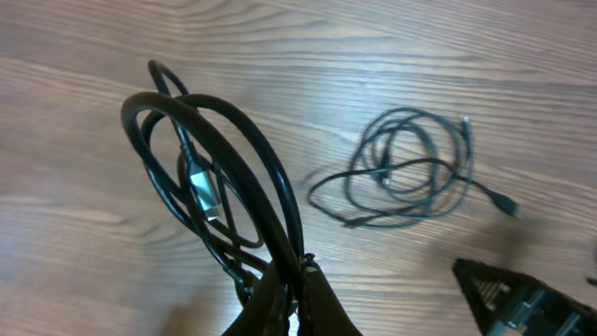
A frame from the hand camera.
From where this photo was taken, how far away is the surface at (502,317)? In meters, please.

0.256

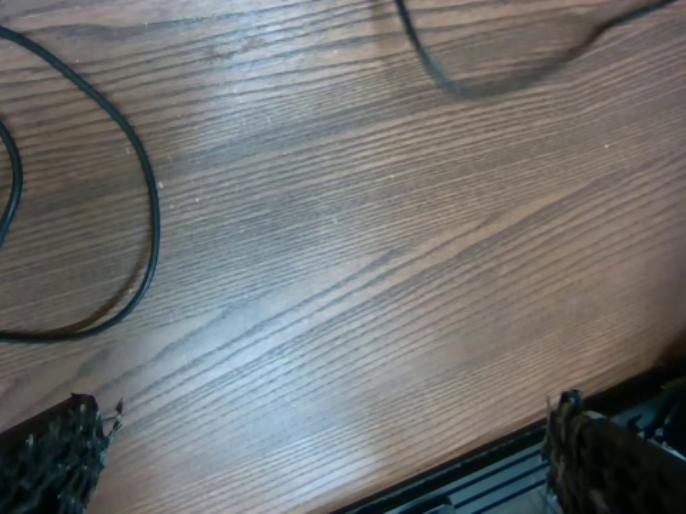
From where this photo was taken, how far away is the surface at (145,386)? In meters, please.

0.276

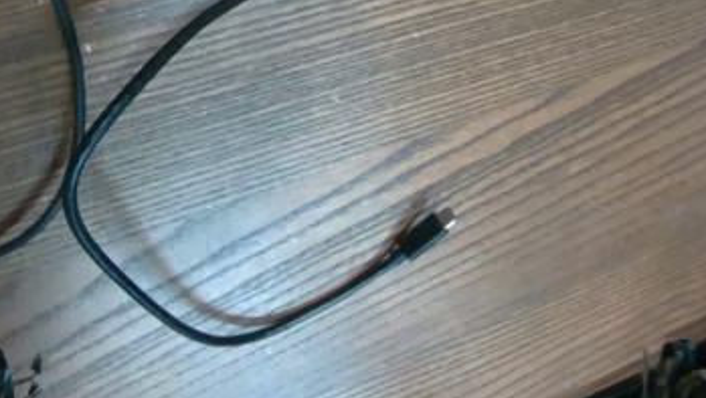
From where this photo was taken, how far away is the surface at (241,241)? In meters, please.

0.286

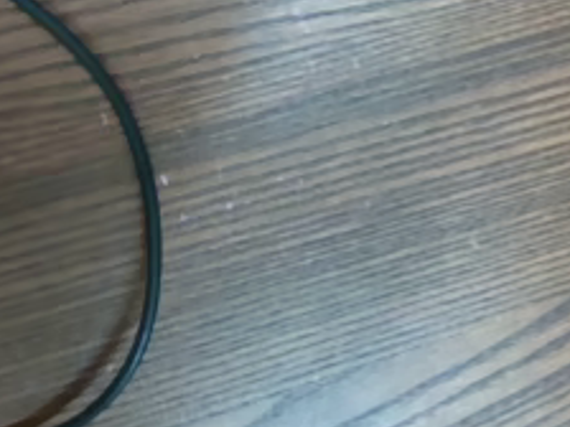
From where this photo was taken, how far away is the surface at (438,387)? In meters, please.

0.282

